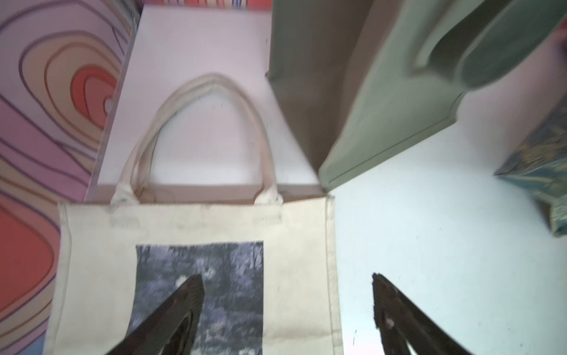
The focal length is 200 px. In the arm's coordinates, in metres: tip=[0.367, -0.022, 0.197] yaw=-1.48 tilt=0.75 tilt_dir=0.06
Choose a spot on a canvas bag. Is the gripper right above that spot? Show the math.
Canvas bag: pixel (288, 231)
Going straight down, the gripper lands at: (281, 254)
Error right in the picture: about 0.010 m
Error up in the picture: about 0.029 m
Picture right, in the arm's axes = (cos(yaw), sin(yaw)) = (cos(-1.48), sin(-1.48)) = (0.091, -0.996)
Picture up, in the arm's axes = (-sin(yaw), cos(yaw)) = (0.996, 0.091)
Move = error right * picture right + error up * picture up = 0.010 * (0.091, -0.996) + 0.029 * (0.996, 0.091) = (0.030, -0.007) m
Target = tip + move = (0.367, -0.022) + (0.030, -0.007) = (0.397, -0.029) m
Distance to move = sqrt(0.030^2 + (-0.007)^2) = 0.031 m
Lined up (within 0.02 m)? 0.031 >= 0.02, so no
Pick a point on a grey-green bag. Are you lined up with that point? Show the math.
Grey-green bag: pixel (373, 95)
Going straight down, the gripper lands at: (281, 254)
Error right in the picture: about 0.070 m
Error up in the picture: about 0.122 m
Picture right, in the arm's axes = (cos(yaw), sin(yaw)) = (cos(-1.48), sin(-1.48)) = (0.091, -0.996)
Picture up, in the arm's axes = (-sin(yaw), cos(yaw)) = (0.996, 0.091)
Move = error right * picture right + error up * picture up = 0.070 * (0.091, -0.996) + 0.122 * (0.996, 0.091) = (0.128, -0.059) m
Target = tip + move = (0.367, -0.022) + (0.128, -0.059) = (0.495, -0.081) m
Distance to move = sqrt(0.128^2 + (-0.059)^2) = 0.141 m
Lined up (within 0.02 m)? 0.141 >= 0.02, so no
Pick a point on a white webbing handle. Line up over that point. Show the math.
White webbing handle: pixel (201, 86)
Going straight down, the gripper lands at: (281, 254)
Error right in the picture: about -0.133 m
Error up in the picture: about 0.248 m
Picture right, in the arm's axes = (cos(yaw), sin(yaw)) = (cos(-1.48), sin(-1.48)) = (0.091, -0.996)
Picture up, in the arm's axes = (-sin(yaw), cos(yaw)) = (0.996, 0.091)
Move = error right * picture right + error up * picture up = -0.133 * (0.091, -0.996) + 0.248 * (0.996, 0.091) = (0.235, 0.155) m
Target = tip + move = (0.367, -0.022) + (0.235, 0.155) = (0.602, 0.133) m
Distance to move = sqrt(0.235^2 + 0.155^2) = 0.282 m
Already lined up (within 0.02 m)? 0.282 >= 0.02, so no
